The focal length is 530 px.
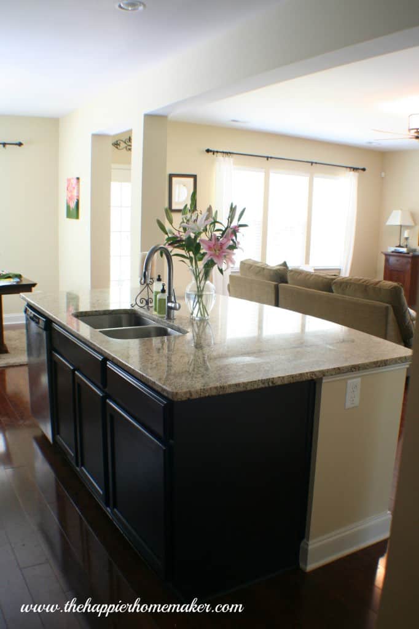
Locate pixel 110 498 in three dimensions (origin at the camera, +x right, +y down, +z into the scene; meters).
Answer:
(-0.46, 0.85, 2.48)

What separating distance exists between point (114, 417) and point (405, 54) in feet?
12.1

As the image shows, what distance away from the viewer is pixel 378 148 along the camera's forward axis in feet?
30.1

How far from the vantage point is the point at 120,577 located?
7.22ft

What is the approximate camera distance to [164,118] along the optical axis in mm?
4816

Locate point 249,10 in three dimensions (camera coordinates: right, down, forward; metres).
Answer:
(0.25, -1.86, 3.27)

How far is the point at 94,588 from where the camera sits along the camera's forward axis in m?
2.13

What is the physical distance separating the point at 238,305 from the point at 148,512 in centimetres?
171

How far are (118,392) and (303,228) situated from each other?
23.2 ft

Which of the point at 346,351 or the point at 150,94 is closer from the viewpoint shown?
the point at 346,351

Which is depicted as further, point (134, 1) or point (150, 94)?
point (150, 94)

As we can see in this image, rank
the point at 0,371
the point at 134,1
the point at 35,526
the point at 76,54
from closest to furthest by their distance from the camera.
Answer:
the point at 35,526 → the point at 134,1 → the point at 76,54 → the point at 0,371

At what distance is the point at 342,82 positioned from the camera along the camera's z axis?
5051 mm

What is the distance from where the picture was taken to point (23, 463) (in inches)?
126

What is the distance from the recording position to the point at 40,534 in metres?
2.50

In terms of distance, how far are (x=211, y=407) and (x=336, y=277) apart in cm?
344

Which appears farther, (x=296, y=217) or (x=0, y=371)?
(x=296, y=217)

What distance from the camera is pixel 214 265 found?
2.70 metres

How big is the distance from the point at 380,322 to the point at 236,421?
9.32ft

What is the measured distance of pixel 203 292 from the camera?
2865mm

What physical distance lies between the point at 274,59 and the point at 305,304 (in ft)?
8.14

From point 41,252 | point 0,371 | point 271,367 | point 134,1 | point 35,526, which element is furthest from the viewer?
point 41,252

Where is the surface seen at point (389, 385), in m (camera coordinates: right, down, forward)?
(0.80, 0.31, 2.37)
